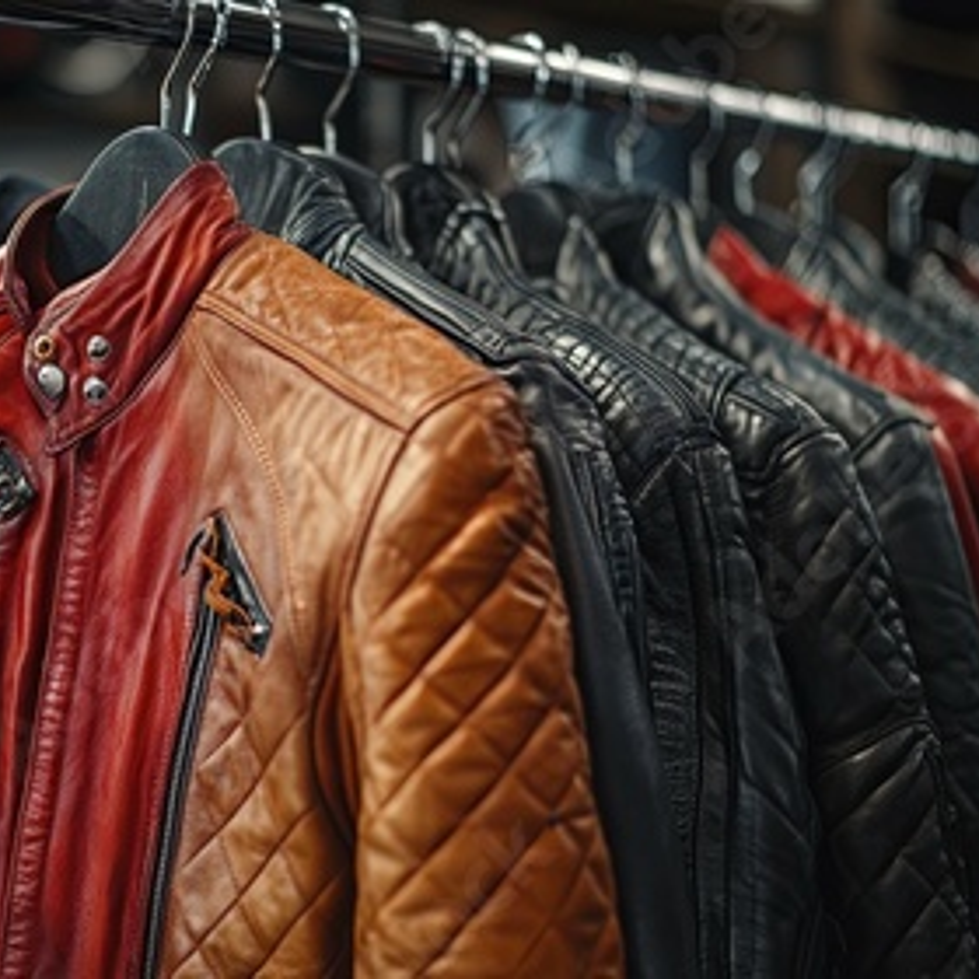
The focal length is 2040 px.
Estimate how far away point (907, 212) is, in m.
1.611
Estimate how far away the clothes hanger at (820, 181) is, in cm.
146.6
